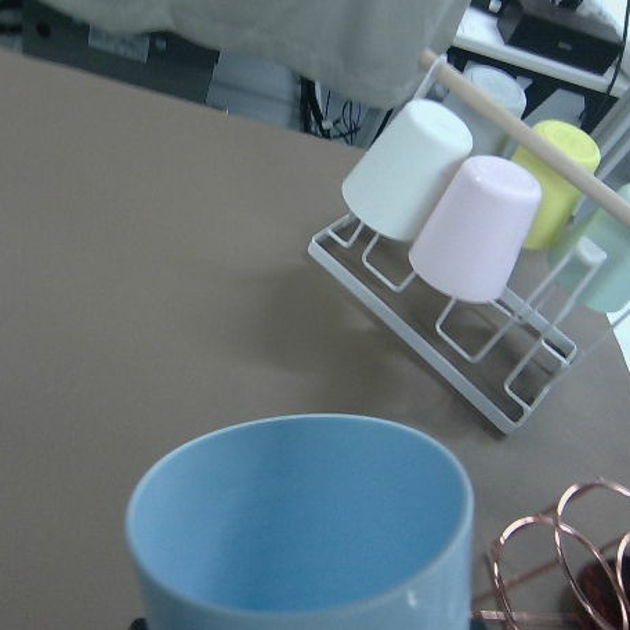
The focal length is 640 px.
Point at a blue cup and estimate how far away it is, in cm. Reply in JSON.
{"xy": [319, 520], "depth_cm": 18.7}
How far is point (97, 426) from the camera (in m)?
0.421
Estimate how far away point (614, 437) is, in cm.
54.9
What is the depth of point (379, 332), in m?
0.547
